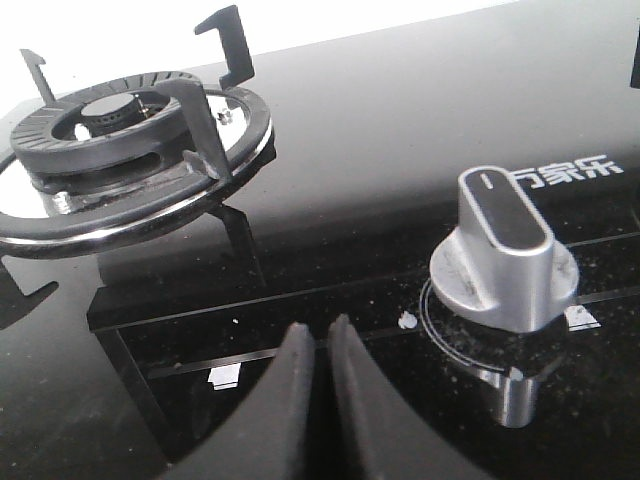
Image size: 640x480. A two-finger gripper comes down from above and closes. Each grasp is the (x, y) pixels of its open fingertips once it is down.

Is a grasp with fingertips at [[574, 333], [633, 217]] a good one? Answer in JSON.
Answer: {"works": false, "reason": "finger_hits_object"}

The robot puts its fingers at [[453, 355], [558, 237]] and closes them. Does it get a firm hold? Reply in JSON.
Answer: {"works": true}

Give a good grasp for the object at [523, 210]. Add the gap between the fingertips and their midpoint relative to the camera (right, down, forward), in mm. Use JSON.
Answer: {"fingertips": [[397, 281], [620, 292]], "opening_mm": 64, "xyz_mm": [56, 21, 153]}

